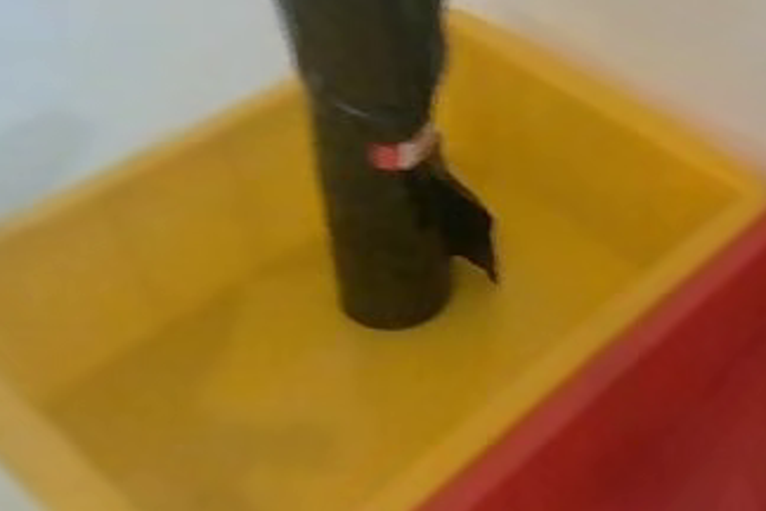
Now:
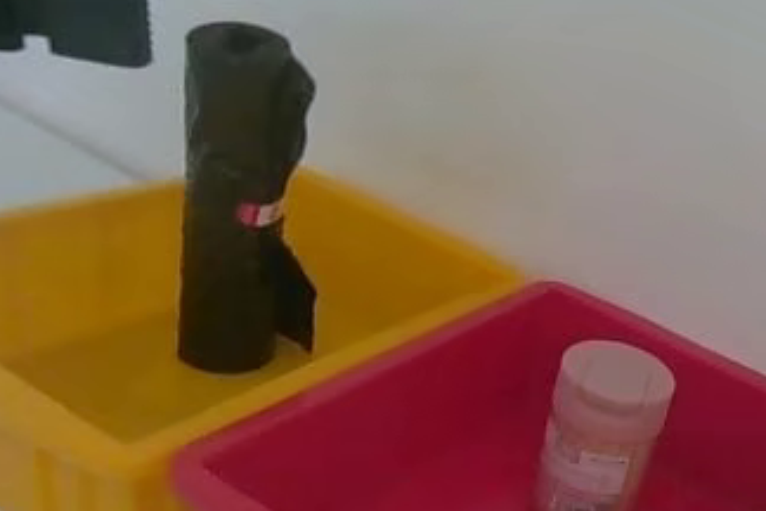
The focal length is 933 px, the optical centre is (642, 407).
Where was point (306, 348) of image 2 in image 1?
[491, 278]
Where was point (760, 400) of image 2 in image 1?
out of view
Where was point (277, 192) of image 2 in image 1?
[418, 123]
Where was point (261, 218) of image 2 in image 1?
[404, 159]
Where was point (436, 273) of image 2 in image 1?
[648, 173]
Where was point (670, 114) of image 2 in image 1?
out of view
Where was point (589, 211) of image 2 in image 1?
out of view
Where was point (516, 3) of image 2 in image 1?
out of view
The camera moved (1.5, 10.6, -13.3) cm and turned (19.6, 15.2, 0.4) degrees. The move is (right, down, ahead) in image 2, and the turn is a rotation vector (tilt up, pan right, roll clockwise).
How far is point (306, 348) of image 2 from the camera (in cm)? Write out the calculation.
In image 1: (491, 278)
Lens distortion: small
Without the rotation = (491, 278) rotated by (-19.6, -15.2, -0.4) degrees = (213, 608)
Disparity in y = 608 − 348 = 260 px
Pixels from centre = 608 − 407 = 201 px
Depth = (focal length × move down − pixels from centre × move ahead) ÷ disparity = (933 × 10.6 − 201 × (-13.3)) ÷ 260 = (9889.8 − (-2673.3)) ÷ 260 = 12563.1 ÷ 260 = 48.3 cm
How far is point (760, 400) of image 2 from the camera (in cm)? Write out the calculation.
In image 1: out of view, so can't triangulate
Estimated depth ≈ 44.6 cm
